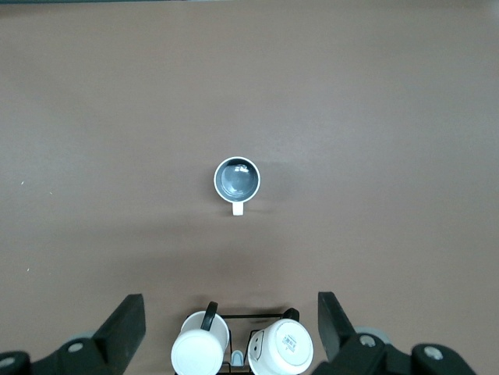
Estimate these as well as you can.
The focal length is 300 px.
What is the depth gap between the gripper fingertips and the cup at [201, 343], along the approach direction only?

~31.5 centimetres

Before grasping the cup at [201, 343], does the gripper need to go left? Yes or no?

yes

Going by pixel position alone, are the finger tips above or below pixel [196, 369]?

above

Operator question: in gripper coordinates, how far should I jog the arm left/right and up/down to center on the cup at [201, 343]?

7.0 centimetres to the left, then 23.8 centimetres down

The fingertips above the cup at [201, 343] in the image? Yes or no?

yes

